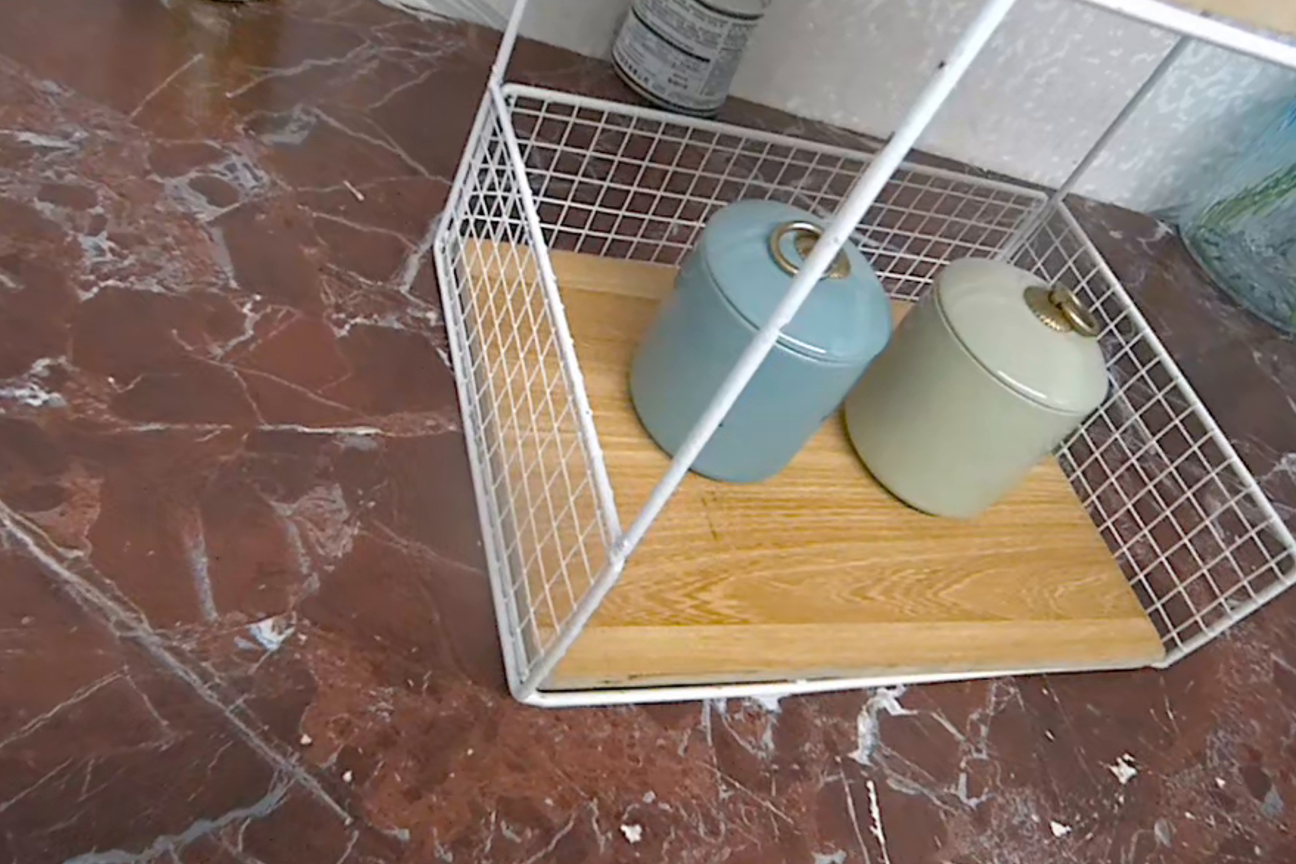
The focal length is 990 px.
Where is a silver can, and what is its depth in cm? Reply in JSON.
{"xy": [698, 6], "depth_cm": 53.7}
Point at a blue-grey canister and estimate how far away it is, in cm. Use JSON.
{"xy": [757, 239], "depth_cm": 34.8}
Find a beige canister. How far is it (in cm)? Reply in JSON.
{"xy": [982, 387], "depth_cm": 37.4}
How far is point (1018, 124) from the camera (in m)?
0.715
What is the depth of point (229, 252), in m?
0.388
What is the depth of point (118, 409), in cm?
32.8
